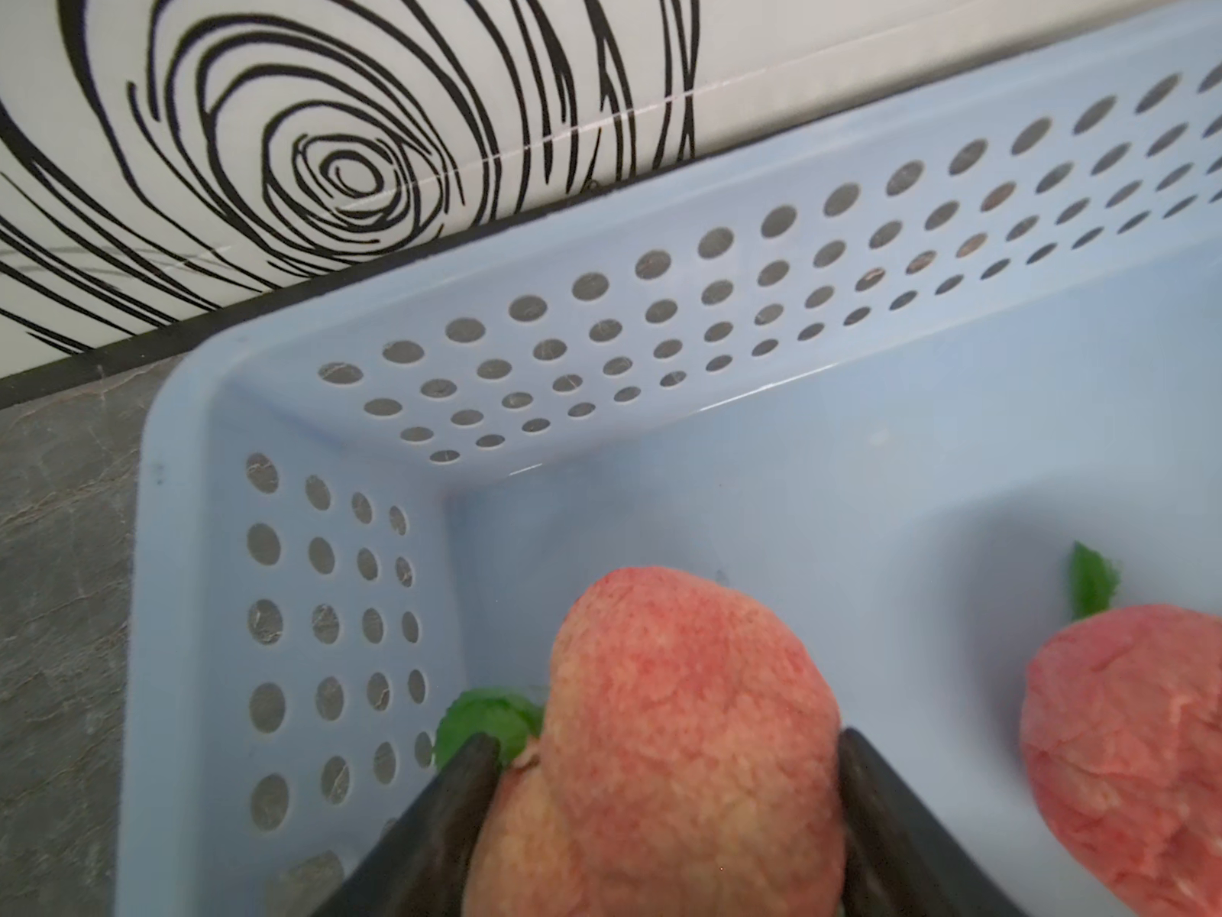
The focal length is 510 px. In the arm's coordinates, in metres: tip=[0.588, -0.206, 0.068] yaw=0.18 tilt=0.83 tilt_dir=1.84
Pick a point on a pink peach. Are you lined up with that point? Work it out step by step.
Pink peach: pixel (677, 651)
Where the gripper would land if it went straight down: (660, 753)
Offset right in the image ~ 0.004 m
Offset up in the image ~ 0.017 m
Image right, in the arm's axes = (cos(yaw), sin(yaw)) = (cos(0.18), sin(0.18)) = (0.984, 0.179)
Image up, in the arm's axes = (-sin(yaw), cos(yaw)) = (-0.179, 0.984)
Move = offset right * image right + offset up * image up = 0.004 * (0.984, 0.179) + 0.017 * (-0.179, 0.984) = (0.001, 0.017) m
Goal = tip + move = (0.588, -0.206) + (0.001, 0.017) = (0.589, -0.189) m
Distance to move = sqrt(0.001**2 + 0.017**2) = 0.017 m
Lined up (within 0.02 m)? 0.017 < 0.02, so yes
